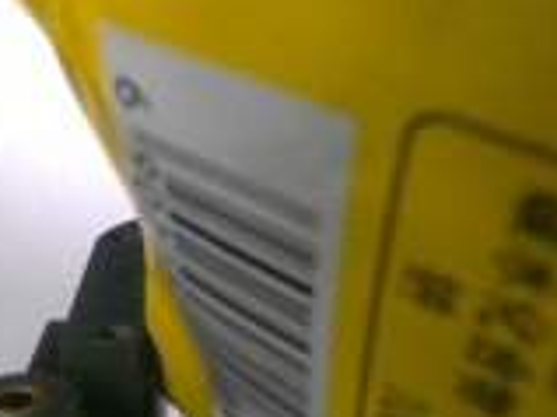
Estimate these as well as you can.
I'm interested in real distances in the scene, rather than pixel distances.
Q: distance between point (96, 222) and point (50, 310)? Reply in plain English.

approx 3.2 cm

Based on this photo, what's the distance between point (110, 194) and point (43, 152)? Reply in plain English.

It comes to 3.0 cm.

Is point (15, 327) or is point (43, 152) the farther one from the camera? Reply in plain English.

That's point (43, 152).

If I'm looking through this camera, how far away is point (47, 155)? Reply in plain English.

I'd say 23.6 cm.

